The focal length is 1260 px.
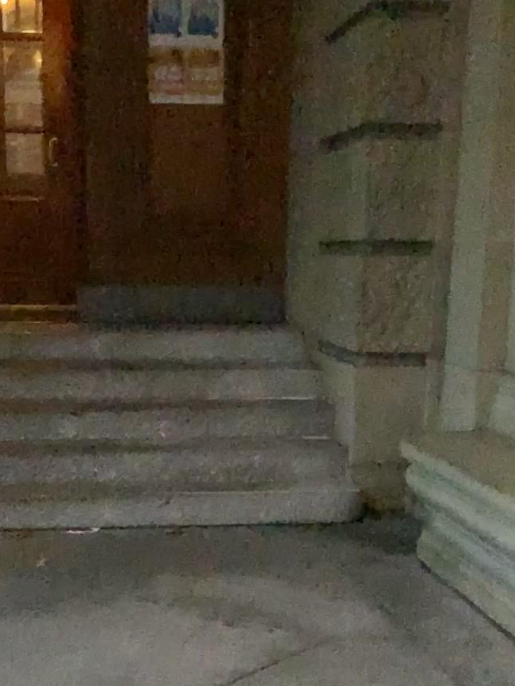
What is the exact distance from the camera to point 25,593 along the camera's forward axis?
14.2 ft

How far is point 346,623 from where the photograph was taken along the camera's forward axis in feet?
13.3

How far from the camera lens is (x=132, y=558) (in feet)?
15.9

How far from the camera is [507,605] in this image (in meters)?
4.12
